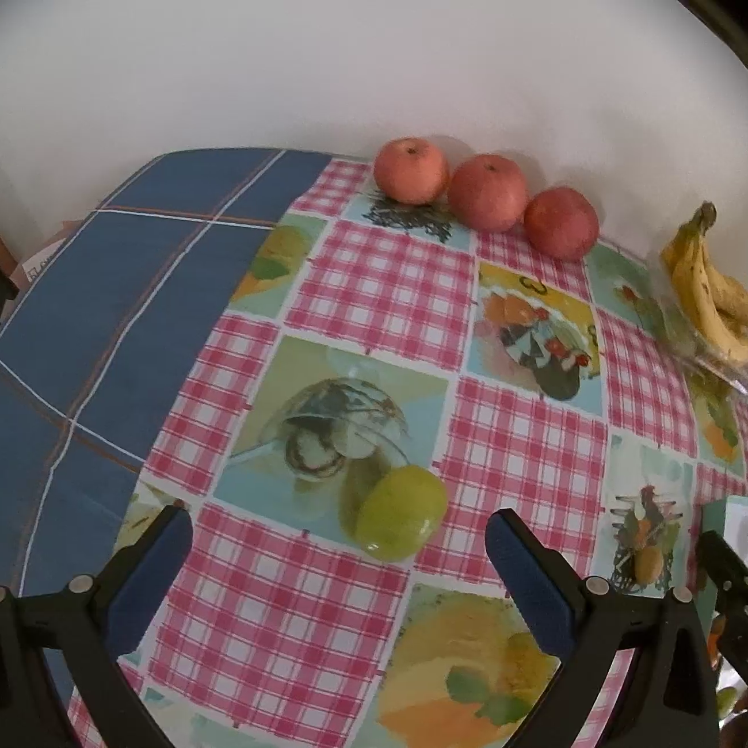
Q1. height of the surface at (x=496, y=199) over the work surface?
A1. 4 centimetres.

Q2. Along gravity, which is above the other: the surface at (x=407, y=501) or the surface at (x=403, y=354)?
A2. The surface at (x=407, y=501).

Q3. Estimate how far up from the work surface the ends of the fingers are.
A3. 5 centimetres.

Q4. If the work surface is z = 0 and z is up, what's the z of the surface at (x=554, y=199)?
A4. 5 centimetres.

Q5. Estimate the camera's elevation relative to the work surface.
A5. 19 centimetres.

